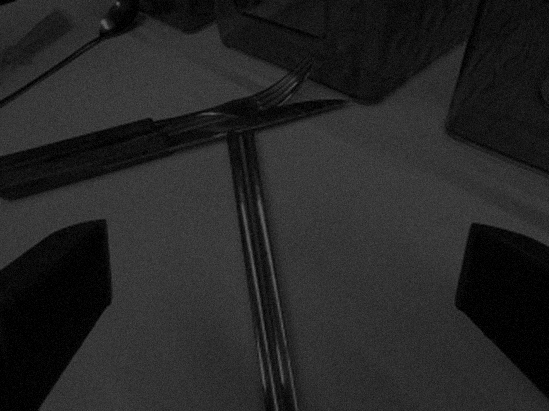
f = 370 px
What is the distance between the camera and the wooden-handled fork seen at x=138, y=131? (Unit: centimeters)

21.3

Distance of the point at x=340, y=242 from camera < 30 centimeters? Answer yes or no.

Yes

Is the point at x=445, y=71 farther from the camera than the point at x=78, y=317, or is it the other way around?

point at x=445, y=71

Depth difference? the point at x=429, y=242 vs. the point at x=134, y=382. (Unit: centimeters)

3.0

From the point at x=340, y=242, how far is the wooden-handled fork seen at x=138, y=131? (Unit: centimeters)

13.4

